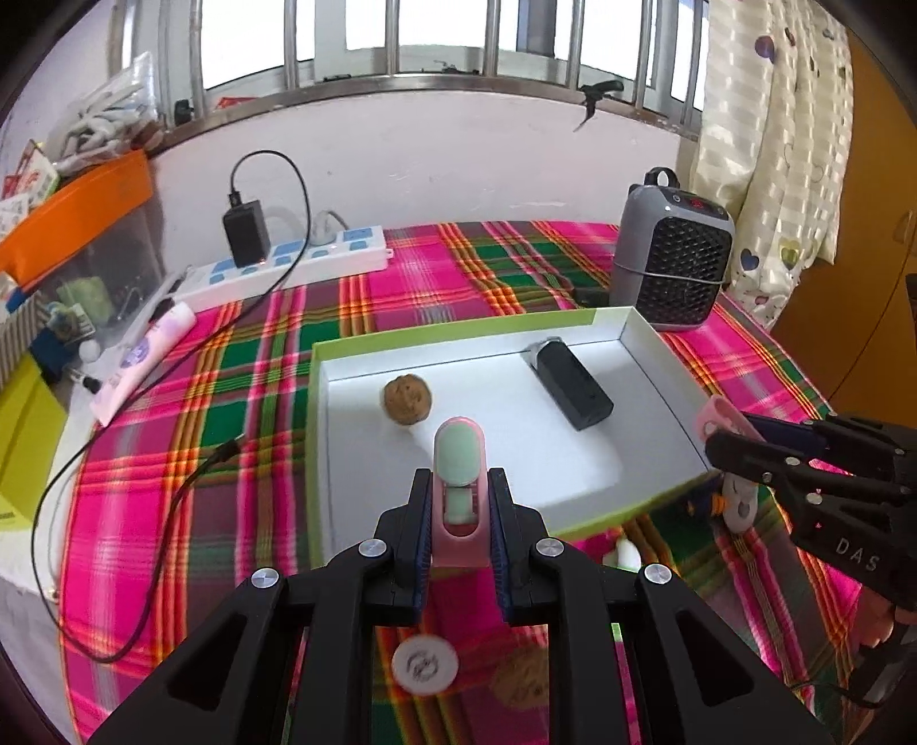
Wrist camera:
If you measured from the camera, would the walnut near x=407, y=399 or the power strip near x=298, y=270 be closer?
the walnut
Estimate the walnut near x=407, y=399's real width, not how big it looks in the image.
3.0 centimeters
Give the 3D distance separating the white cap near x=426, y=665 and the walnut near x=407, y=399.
13.9 centimeters
